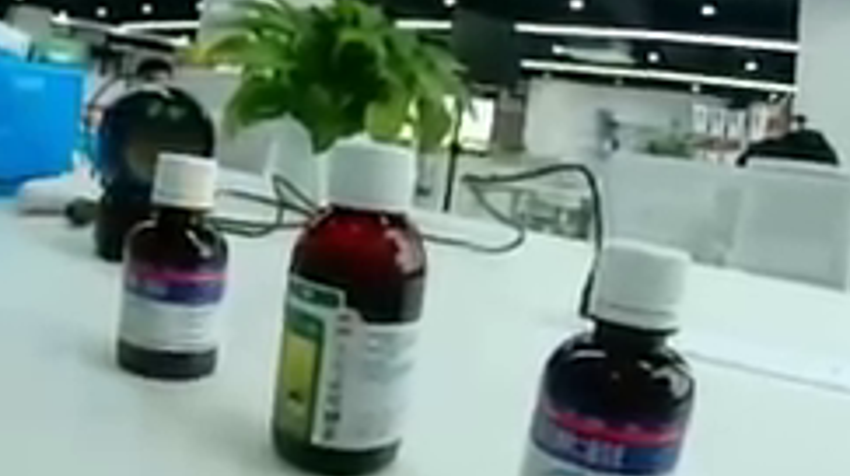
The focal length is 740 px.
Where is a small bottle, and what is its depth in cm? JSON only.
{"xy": [176, 271], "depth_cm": 31.2}
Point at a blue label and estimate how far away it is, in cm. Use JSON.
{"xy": [606, 453], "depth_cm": 18.6}
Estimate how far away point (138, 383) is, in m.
0.31
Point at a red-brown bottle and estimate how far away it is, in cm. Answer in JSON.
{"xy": [351, 306], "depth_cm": 23.9}
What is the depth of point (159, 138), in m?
0.54
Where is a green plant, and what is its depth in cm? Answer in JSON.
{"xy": [330, 68], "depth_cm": 97.0}
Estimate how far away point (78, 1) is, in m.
5.55
